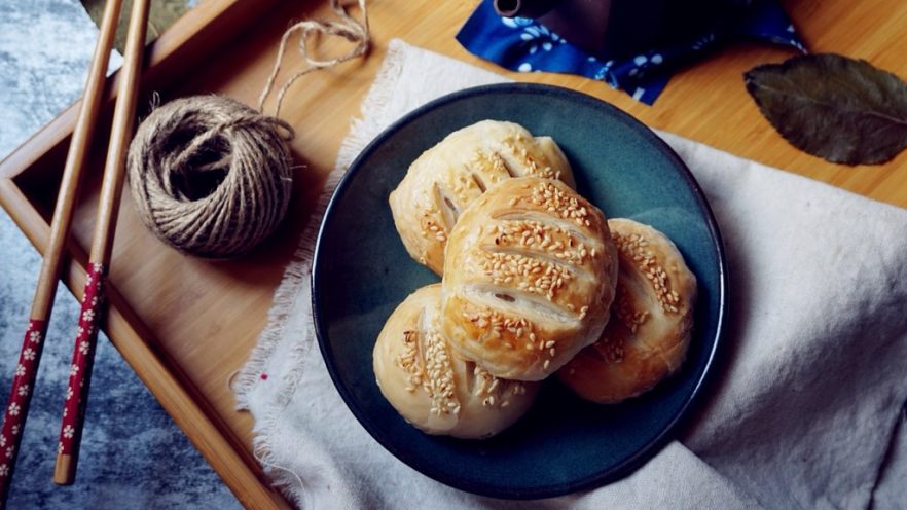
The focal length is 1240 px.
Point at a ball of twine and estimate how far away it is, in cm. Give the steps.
Location: (210, 174)
Edge pixels: (134, 139), (286, 209)
Size in pixels = sqrt((286 - 134)^2 + (209 - 139)^2) = 167 px
Actual size: about 8.1 cm
Depth = focal length * actual size / size in pixels = 1240 * 8.1 / 167 = 60.1 cm
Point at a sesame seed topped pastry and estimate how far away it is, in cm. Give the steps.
Location: (528, 278)
Edge pixels: (499, 376), (556, 181)
Size in pixels = sqrt((556 - 499)^2 + (376 - 181)^2) = 203 px
Actual size: about 9.0 cm
Depth = focal length * actual size / size in pixels = 1240 * 9.0 / 203 = 55.0 cm
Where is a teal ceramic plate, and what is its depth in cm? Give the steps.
Location: (392, 276)
Edge pixels: (515, 84), (515, 495)
Size in pixels = 495 - 84 = 411 px
Actual size: about 20.0 cm
Depth = focal length * actual size / size in pixels = 1240 * 20.0 / 411 = 60.3 cm
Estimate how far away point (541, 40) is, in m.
0.644
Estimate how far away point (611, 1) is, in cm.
57.9
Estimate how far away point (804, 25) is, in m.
0.628
